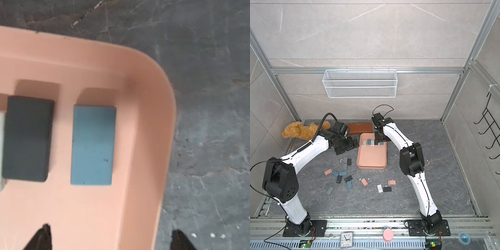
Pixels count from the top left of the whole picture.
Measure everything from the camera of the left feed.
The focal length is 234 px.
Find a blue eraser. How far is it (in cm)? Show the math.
Location: (92, 145)
Opposite edges: (91, 185), (95, 105)
Size in the image = √((95 - 91)² + (185 - 105)²) = 80 px
Actual size ≈ 4.5 cm
Depth = focal length × actual size / size in the image = 234 × 4.5 / 80 = 13.2 cm
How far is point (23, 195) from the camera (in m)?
0.146
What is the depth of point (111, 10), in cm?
14.4
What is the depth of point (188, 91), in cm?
15.3
